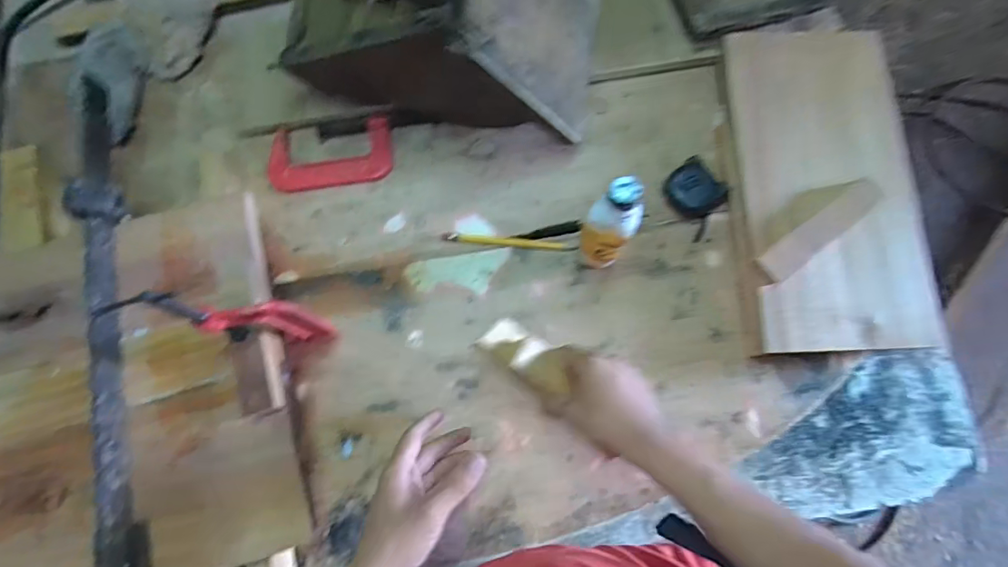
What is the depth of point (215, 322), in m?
0.525
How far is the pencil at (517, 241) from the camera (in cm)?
68.5
